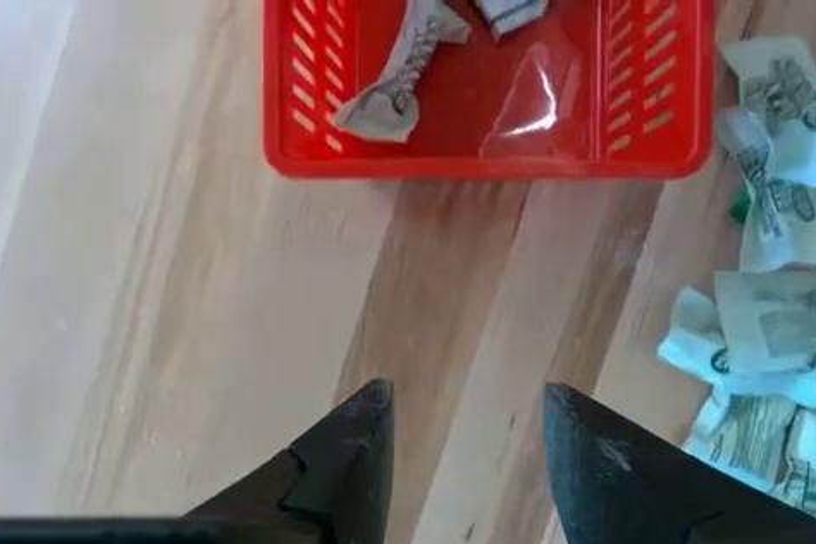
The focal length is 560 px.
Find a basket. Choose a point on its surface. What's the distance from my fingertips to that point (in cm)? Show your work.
Where the fingertips would meet: pixel (477, 413), depth ≈ 11.0 cm
Basket: pixel (577, 100), depth ≈ 19.4 cm
Forward = object depth − fingertip depth = 19.4 − 11.0 = 8.4 cm
Right of the fingertips ≈ 4.3 cm
Down from the fingertips ≈ -9.4 cm
Straight-line distance = √(forward² + right² + down²) = √(8.4² + 4.3² + (-9.4)²) = 13.3 cm
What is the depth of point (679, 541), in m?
0.060
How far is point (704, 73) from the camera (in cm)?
13.8
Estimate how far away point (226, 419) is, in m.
0.204
